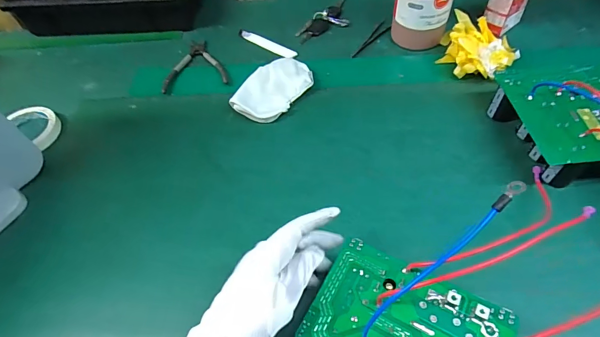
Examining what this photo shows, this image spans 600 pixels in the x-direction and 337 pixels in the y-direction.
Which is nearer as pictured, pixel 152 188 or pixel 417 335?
pixel 417 335

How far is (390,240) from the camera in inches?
16.05

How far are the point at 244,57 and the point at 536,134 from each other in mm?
451

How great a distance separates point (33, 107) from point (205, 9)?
363 millimetres

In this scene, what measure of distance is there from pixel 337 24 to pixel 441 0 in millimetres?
189

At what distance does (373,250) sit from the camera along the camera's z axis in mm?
350

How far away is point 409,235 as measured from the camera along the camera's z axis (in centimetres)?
41.1

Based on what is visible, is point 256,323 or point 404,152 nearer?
point 256,323

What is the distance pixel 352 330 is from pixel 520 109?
333 mm

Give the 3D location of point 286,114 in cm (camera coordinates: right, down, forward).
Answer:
(-2.0, -8.1, 53.2)

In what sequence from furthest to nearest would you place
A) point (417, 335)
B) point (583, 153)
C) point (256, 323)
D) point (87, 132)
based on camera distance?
point (87, 132) > point (583, 153) > point (417, 335) > point (256, 323)

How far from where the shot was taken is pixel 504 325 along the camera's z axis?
0.301 meters

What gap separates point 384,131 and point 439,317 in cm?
26.9

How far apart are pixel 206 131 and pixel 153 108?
108 millimetres

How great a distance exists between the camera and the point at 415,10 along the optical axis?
556 mm

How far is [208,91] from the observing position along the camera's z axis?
1.893 ft

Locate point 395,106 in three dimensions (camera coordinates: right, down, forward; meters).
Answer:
(0.141, -0.092, 0.530)

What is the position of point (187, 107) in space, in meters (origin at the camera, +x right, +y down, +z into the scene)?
(-0.174, -0.095, 0.559)

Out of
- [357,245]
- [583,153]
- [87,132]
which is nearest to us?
[357,245]

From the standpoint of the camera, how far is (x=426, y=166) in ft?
1.543

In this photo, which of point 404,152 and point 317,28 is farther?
point 317,28

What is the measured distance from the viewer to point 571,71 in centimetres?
47.2

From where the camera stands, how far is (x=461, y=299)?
12.34 inches
